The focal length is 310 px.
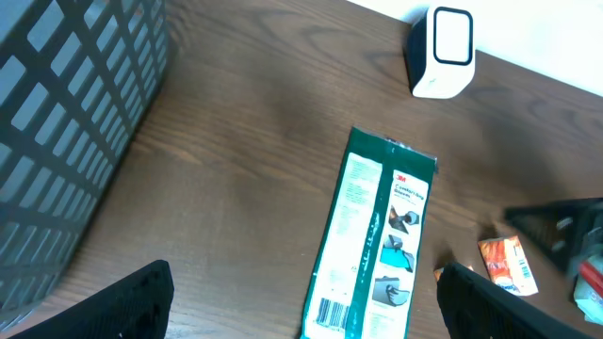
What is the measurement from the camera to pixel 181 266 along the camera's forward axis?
1.148 feet

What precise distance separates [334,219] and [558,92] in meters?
0.55

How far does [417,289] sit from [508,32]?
1.545 ft

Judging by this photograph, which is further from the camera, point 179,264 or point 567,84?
point 567,84

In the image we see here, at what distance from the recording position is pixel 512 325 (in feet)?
0.21

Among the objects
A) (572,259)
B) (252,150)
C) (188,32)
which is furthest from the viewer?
(188,32)

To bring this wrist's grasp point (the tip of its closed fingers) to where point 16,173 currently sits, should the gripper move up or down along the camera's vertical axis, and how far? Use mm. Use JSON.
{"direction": "up", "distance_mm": 32}

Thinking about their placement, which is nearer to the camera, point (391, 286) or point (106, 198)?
point (106, 198)

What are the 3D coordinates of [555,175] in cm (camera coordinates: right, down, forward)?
(44.4, 0.9, 53.6)

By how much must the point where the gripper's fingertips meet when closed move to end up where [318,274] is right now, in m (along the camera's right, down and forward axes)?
(0.019, 0.094, 0.281)

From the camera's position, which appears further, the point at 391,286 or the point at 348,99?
the point at 348,99

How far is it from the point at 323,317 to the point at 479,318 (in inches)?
12.47

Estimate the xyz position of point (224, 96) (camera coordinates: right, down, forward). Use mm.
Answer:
(-110, -102, 423)

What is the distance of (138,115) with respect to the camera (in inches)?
14.16

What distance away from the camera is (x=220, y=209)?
379 mm

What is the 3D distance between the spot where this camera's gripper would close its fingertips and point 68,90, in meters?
0.21

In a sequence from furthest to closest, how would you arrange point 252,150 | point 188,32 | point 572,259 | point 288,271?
point 188,32 > point 252,150 > point 288,271 > point 572,259

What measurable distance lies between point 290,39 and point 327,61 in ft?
0.22

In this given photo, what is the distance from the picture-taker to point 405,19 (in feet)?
1.80

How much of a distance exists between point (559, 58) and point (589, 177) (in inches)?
8.94

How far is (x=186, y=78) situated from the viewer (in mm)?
418

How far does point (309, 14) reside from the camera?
502 mm

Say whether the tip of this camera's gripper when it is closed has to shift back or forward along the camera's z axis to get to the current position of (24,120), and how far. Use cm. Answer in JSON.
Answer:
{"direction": "forward", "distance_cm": 7.7}

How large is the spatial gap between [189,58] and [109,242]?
25.9 cm

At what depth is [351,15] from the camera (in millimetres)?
525

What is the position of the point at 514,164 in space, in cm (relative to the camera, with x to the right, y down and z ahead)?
(36.0, -1.1, 51.9)

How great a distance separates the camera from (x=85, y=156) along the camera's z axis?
261mm
